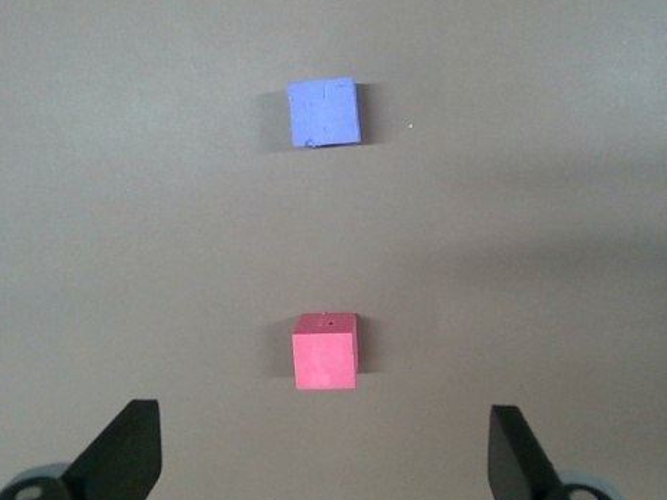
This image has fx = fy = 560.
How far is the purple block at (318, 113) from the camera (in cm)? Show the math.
Real size ≈ 6.1 cm
Edge pixels: (291, 116), (357, 109)
Apparent size = √((357 - 291)² + (116 - 109)²) = 66 px
Depth = focal length × real size / apparent size = 560 × 6.1 / 66 = 51.8 cm
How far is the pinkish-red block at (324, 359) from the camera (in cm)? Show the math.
Real size ≈ 7.8 cm
Edge pixels: (324, 313), (324, 388)
Apparent size = 388 - 313 = 75 px
Depth = focal length × real size / apparent size = 560 × 7.8 / 75 = 58.2 cm
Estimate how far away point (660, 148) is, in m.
0.562
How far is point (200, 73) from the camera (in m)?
0.565
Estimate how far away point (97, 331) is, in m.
0.618
